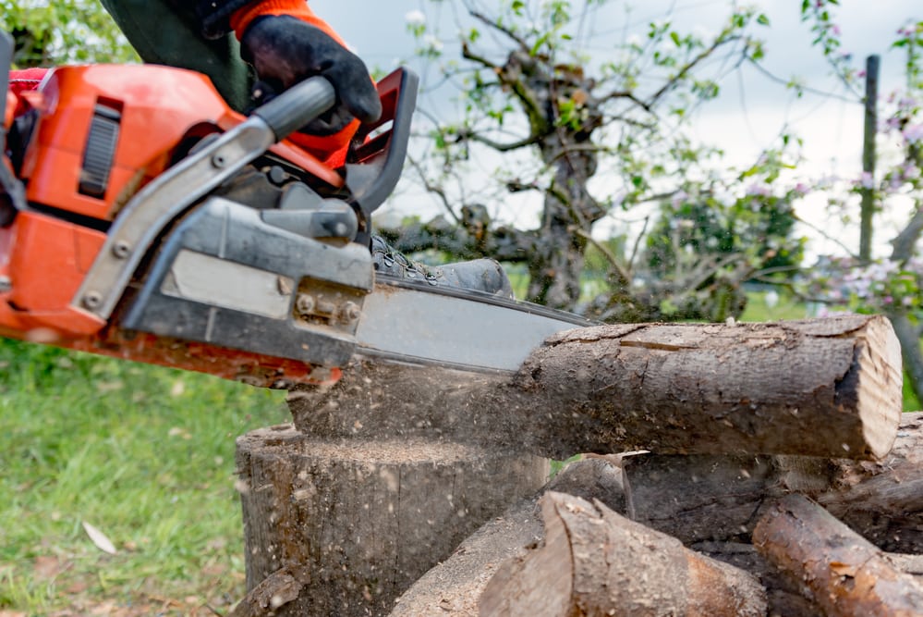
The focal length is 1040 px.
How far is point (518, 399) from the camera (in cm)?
112.3
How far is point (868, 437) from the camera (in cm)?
86.9
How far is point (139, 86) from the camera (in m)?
0.843
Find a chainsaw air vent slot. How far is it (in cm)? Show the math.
Position in the image: (100, 151)
Edges: (91, 196), (108, 105)
Apparent size = sqrt((108 - 91)^2 + (196 - 105)^2) = 93 px
True size: about 7.4 cm
Distance = focal length * true size / apparent size = 1040 * 7.4 / 93 = 82.8 cm
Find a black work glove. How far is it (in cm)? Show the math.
Position in the image: (307, 59)
Edges: (248, 26), (379, 115)
Apparent size = sqrt((379 - 248)^2 + (115 - 26)^2) = 158 px
True size: about 13.6 cm
Distance = focal length * true size / apparent size = 1040 * 13.6 / 158 = 89.5 cm
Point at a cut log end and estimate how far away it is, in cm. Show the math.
Position in the image: (879, 385)
Edges: (879, 316), (879, 457)
Apparent size = 457 - 316 = 141 px
True size: about 12.0 cm
Distance = focal length * true size / apparent size = 1040 * 12.0 / 141 = 88.5 cm
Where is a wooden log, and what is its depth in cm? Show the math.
Position in the image: (646, 394)
Edges: (295, 408), (900, 380)
Apparent size = sqrt((900 - 295)^2 + (408 - 380)^2) = 606 px
True size: about 57.5 cm
Distance = focal length * true size / apparent size = 1040 * 57.5 / 606 = 98.7 cm
